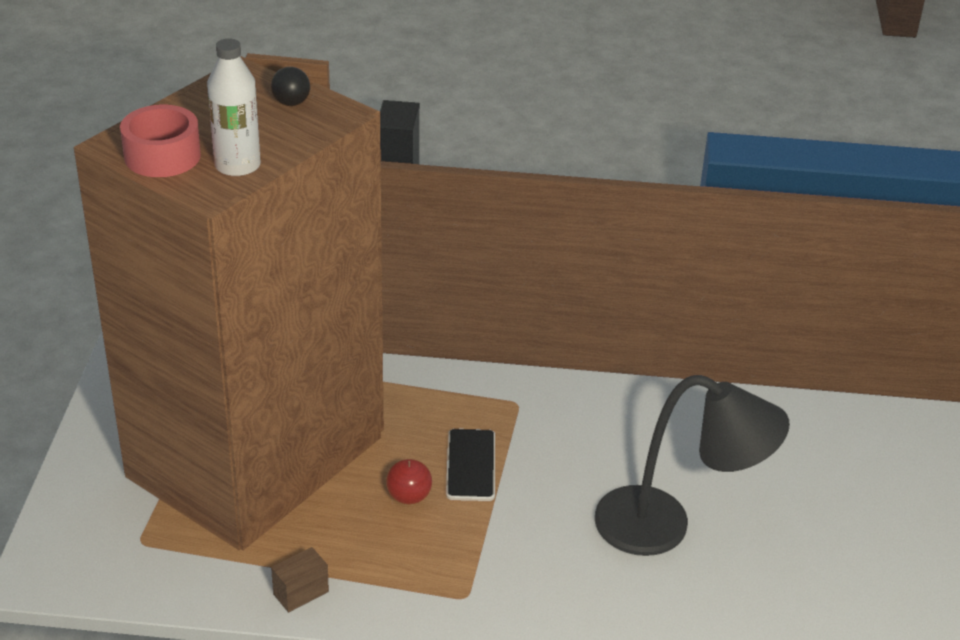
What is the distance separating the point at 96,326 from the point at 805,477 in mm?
1975

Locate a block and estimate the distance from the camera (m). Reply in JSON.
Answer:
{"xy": [300, 579], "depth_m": 2.212}

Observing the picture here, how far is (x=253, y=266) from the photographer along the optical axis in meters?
2.061

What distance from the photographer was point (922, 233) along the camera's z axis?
2750mm

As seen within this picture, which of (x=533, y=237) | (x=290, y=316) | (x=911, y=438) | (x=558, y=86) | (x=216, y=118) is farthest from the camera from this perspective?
(x=558, y=86)

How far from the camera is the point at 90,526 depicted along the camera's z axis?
2.356 metres

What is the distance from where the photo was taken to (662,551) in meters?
2.337

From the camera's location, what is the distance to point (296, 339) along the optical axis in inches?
87.08

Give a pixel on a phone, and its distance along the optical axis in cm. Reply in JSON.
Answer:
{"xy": [471, 465], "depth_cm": 246.6}

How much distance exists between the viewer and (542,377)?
264.8cm

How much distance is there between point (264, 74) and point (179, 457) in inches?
22.18

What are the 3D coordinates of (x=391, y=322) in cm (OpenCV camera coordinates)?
(-16.7, 0.5, 299.0)

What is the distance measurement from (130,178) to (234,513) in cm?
53.5

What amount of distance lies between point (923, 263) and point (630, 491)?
0.754 m

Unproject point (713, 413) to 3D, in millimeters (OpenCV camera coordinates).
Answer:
(324, 130, 2201)

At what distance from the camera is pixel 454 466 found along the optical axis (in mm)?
2463

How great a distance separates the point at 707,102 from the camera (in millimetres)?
4715

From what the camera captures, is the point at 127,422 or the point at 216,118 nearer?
the point at 216,118

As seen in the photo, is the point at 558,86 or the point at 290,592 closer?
the point at 290,592
